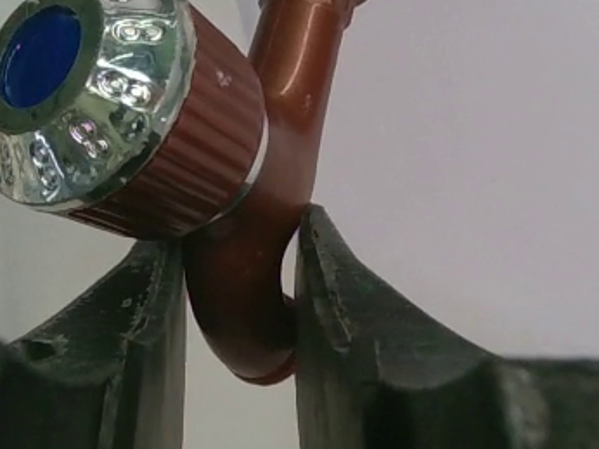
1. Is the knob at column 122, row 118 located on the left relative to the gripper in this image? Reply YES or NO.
YES
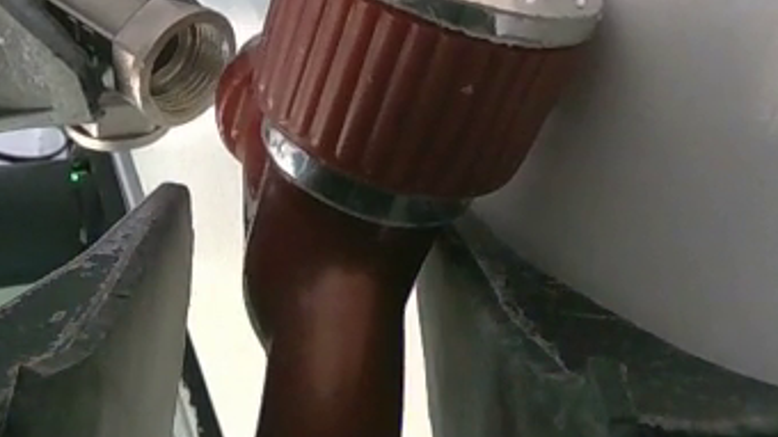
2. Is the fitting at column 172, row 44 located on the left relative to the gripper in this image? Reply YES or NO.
YES
